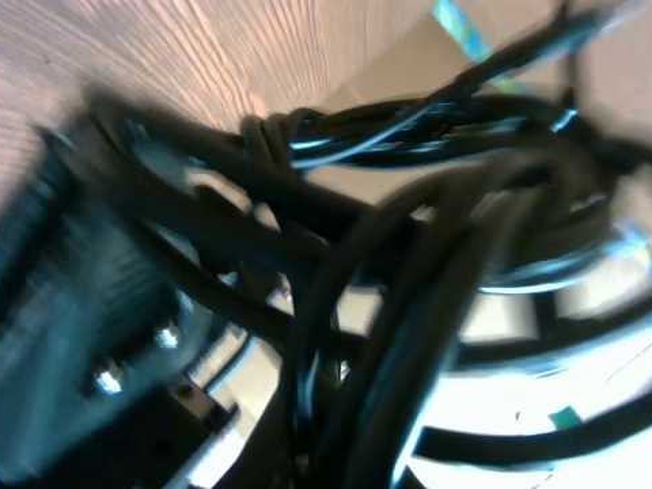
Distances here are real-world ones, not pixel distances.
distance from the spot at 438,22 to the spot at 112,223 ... 90.5 cm
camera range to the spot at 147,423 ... 13.4 cm
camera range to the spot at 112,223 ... 9.5 cm
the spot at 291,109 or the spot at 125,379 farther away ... the spot at 291,109
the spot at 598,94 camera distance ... 62.5 cm
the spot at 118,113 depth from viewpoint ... 9.6 cm
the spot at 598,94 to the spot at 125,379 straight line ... 71.9 cm
